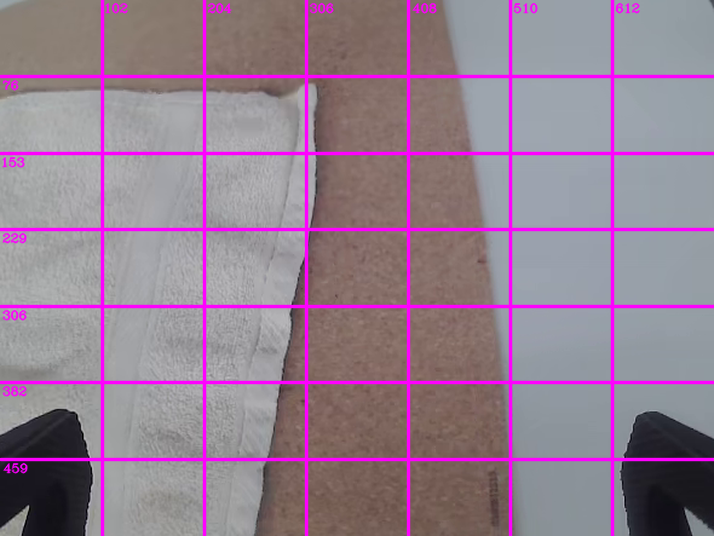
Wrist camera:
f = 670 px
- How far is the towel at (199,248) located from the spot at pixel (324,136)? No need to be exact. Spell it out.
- eight centimetres
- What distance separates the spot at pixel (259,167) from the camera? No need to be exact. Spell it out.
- thirty-two centimetres
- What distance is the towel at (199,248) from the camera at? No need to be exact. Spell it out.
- thirty-one centimetres
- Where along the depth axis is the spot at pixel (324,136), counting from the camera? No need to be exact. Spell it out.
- thirty-two centimetres
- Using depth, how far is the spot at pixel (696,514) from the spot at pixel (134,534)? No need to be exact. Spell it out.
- twenty-six centimetres
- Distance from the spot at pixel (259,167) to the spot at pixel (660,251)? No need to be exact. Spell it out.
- twenty centimetres
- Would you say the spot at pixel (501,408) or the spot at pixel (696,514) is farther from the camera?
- the spot at pixel (501,408)
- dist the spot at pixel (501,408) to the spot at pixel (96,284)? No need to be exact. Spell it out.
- twenty centimetres
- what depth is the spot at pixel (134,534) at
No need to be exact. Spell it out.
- twenty-seven centimetres
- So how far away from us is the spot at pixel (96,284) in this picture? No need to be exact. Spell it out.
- thirty-one centimetres
